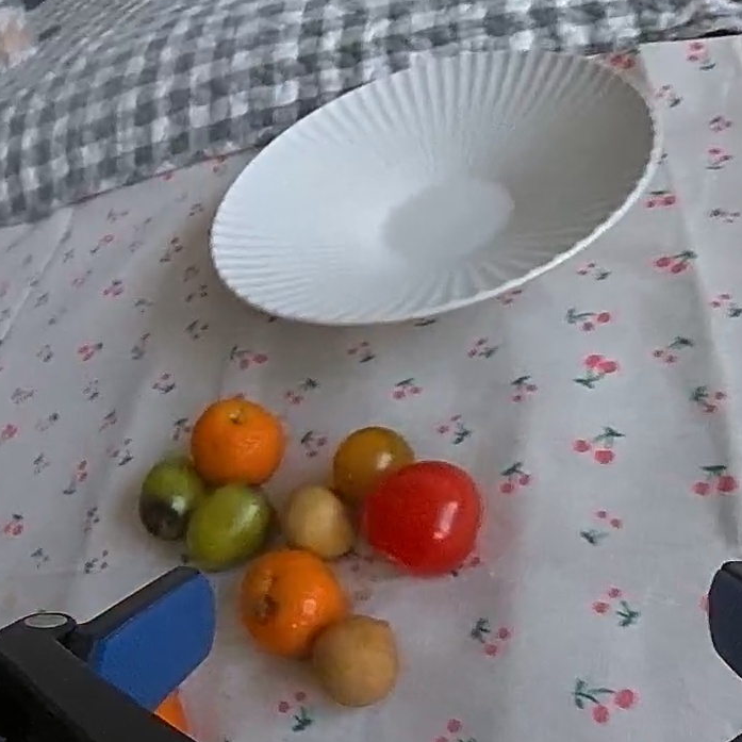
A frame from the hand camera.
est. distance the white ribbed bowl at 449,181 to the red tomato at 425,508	21.3 centimetres
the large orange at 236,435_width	3.7 centimetres
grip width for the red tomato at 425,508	3.6 centimetres
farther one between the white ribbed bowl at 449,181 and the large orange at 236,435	the white ribbed bowl
